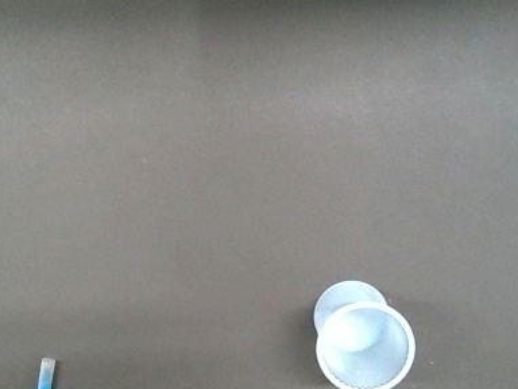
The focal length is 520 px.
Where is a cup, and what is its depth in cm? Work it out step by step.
Location: (366, 342)
Edges: (319, 298), (399, 383)
Apparent span = sqrt((399 - 319)**2 + (383 - 298)**2) = 117 px
True span ~ 12.1 cm
Depth = focal length * true span / apparent span = 520 * 12.1 / 117 = 53.8 cm
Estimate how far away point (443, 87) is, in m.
0.544
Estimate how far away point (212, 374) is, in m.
0.600
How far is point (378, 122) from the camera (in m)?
0.552
